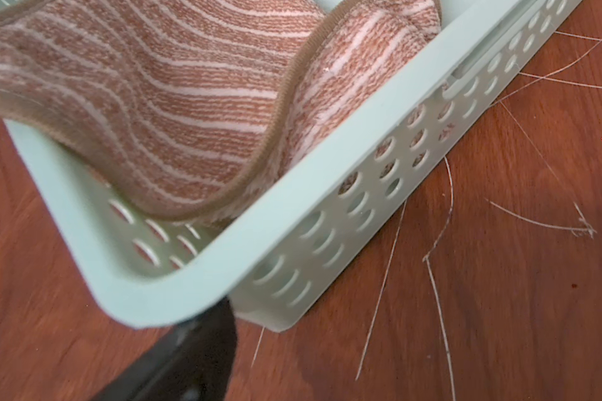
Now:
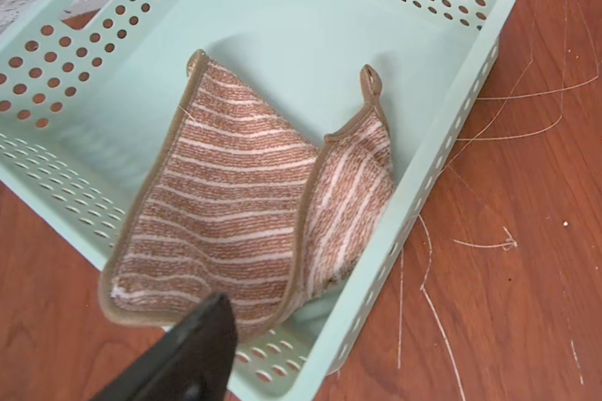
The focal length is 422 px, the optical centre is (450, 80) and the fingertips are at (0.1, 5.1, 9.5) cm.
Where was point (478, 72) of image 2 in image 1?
out of view
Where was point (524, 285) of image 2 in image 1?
[599, 302]
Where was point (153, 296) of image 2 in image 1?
[24, 77]
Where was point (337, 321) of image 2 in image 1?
[277, 203]
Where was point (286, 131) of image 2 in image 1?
out of view
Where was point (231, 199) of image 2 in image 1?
[202, 48]
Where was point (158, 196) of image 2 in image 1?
out of view
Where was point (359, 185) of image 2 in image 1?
[394, 54]
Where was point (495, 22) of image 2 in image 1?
out of view
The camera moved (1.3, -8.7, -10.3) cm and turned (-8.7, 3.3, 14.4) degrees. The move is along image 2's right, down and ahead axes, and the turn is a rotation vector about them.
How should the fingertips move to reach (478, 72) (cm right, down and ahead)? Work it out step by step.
Match in image 1: out of view, so can't triangulate
Depth by eye: about 26.1 cm
Right of the camera = (x - centre x) * depth / focal length = (478 - 450) * 26.1 / 422 = 1.7 cm
Down from the camera = (y - centre y) * depth / focal length = (72 - 80) * 26.1 / 422 = -0.5 cm
Offset = (right, down, depth) - fingertips = (1.7, -0.5, 26.1) - (0.1, 5.1, 9.5) = (1.6, -5.6, 16.6) cm
Between the fingers? no
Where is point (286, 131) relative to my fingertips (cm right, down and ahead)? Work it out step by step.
Match in image 1: out of view, so can't triangulate
Depth by eye: about 32.7 cm
Right of the camera: about -12.7 cm
Down from the camera: about 3.7 cm
Offset = (right, down, depth) - fingertips = (-12.7, 3.7, 32.7) - (0.1, 5.1, 9.5) = (-12.8, -1.4, 23.2) cm
Between the fingers? no
